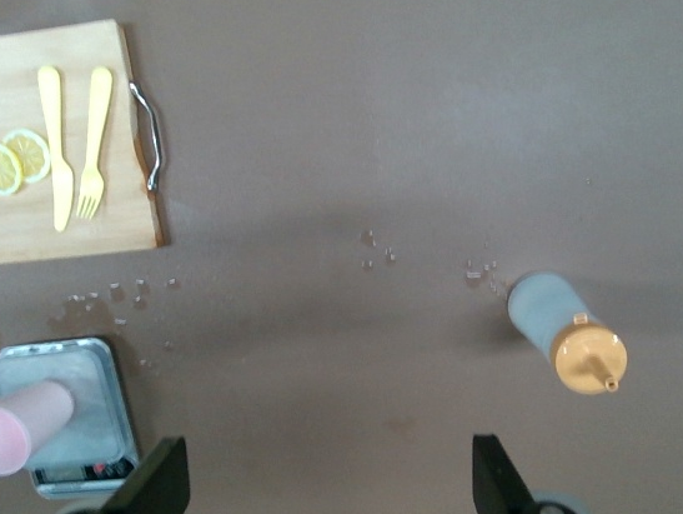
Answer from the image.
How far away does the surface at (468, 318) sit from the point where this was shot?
528 mm
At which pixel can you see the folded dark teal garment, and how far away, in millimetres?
no folded dark teal garment in view
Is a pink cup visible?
yes
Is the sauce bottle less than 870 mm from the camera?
yes
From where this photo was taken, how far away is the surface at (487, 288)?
518 mm
